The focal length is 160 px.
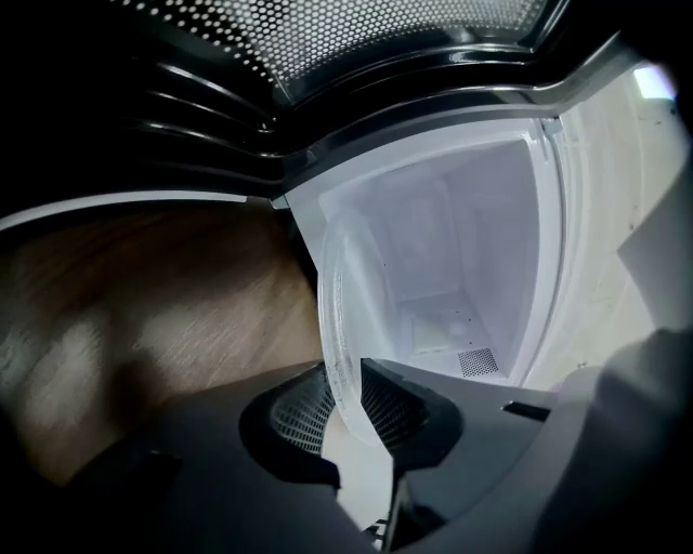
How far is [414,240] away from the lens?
0.369 metres

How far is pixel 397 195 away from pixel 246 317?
1.191 ft

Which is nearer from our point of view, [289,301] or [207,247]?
[207,247]

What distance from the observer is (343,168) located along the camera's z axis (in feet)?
0.350

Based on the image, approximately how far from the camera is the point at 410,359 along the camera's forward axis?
0.862ft

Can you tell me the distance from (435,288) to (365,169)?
1.235 ft

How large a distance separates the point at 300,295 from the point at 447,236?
0.348 meters

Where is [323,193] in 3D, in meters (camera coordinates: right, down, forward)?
(-0.019, -0.072, 0.127)

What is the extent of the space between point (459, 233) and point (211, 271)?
41.1 centimetres

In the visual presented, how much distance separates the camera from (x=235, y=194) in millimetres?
90

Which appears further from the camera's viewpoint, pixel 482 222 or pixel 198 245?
pixel 482 222

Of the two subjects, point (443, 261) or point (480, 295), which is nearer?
point (480, 295)

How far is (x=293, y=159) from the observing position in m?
0.079

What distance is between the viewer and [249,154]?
0.061 meters

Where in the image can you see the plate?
[338, 314]

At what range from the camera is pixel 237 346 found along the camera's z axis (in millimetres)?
93

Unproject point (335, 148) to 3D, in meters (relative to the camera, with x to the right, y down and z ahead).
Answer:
(-0.006, -0.077, 0.081)

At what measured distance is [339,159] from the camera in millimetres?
95
